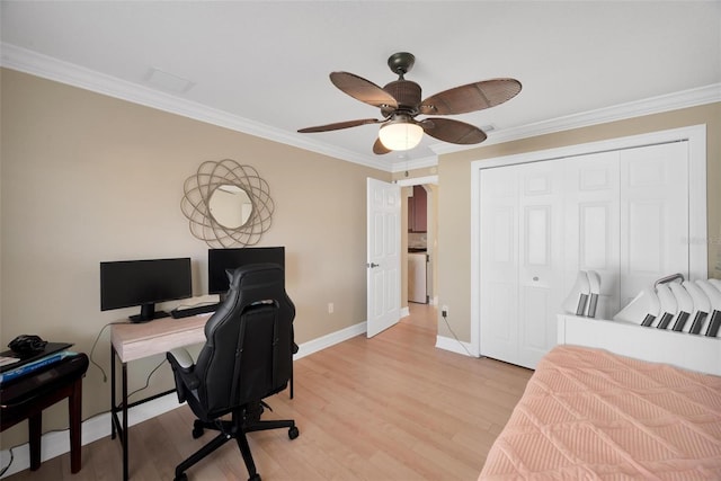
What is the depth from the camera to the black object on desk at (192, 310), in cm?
214.6
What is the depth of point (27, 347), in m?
1.56
